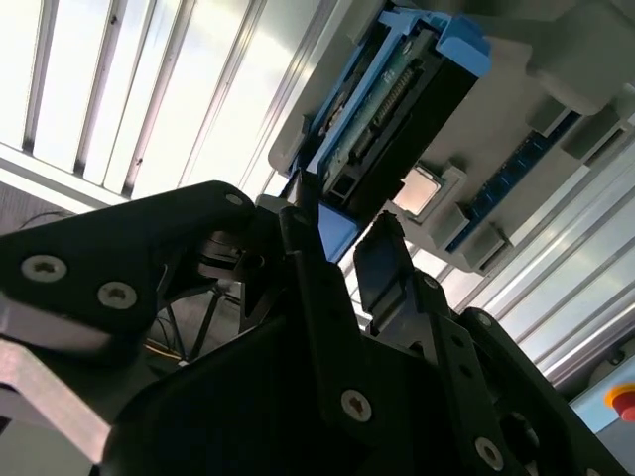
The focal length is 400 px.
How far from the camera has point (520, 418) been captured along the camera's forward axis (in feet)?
0.307

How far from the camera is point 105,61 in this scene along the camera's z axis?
275 mm

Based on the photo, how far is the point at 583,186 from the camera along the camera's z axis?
1.027ft

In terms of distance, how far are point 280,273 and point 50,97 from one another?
28.9 cm

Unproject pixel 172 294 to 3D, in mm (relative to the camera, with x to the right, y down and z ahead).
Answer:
(-35, 14, 95)

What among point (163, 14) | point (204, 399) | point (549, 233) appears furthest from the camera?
point (549, 233)

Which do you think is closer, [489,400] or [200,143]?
[489,400]

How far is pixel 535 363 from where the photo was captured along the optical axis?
1.380 ft

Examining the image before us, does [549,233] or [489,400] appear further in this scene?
[549,233]

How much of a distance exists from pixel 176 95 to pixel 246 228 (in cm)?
22.2

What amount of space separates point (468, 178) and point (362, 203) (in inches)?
7.27

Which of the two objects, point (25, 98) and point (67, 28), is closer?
point (67, 28)

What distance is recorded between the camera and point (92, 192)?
0.327 m

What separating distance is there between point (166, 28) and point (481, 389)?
28.3cm

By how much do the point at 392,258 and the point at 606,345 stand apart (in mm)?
401

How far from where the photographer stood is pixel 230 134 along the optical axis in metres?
0.299

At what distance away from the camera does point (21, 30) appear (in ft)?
0.867

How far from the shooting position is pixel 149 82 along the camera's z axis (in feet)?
0.921

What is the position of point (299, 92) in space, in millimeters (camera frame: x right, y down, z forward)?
(-12, -103, 281)

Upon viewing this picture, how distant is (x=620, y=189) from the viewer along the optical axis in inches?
12.35

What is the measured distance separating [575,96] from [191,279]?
145 mm

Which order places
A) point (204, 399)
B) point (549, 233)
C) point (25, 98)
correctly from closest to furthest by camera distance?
point (204, 399) → point (25, 98) → point (549, 233)

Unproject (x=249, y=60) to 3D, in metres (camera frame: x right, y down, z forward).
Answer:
(-0.046, -0.121, 0.271)
